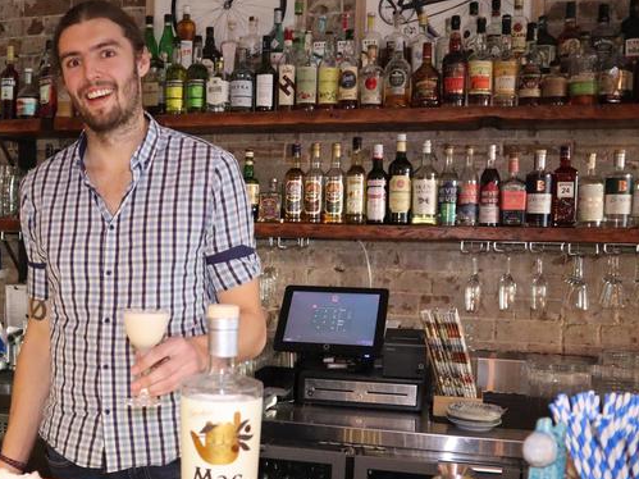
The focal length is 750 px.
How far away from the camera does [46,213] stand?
5.80ft

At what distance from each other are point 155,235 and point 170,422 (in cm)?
41

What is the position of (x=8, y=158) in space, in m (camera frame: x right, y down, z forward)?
(-1.49, -0.39, 3.64)

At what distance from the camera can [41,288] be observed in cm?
179

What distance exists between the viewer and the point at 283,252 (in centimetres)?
326

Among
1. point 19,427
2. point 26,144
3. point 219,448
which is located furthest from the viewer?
point 26,144

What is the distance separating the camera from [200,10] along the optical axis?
10.8 ft

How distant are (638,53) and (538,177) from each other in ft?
1.84

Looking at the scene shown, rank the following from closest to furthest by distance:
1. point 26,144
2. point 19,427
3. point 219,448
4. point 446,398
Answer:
point 219,448 < point 19,427 < point 446,398 < point 26,144

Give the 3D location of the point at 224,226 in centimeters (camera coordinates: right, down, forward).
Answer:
(-21, -3, 166)

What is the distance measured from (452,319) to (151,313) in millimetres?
1480

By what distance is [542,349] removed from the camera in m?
2.92

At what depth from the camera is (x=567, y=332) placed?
289 centimetres

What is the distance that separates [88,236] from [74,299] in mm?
143

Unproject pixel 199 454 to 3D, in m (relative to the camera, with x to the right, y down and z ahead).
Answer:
(-0.15, 0.28, 0.96)

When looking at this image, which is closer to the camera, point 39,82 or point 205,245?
point 205,245

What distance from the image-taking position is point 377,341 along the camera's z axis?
2592 mm

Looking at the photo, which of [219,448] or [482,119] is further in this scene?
[482,119]

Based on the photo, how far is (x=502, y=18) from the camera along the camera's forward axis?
9.11ft

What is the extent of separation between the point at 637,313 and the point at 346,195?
47.1 inches

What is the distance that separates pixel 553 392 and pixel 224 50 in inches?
76.2

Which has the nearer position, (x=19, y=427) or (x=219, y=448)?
(x=219, y=448)

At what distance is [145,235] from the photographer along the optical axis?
1.66 metres
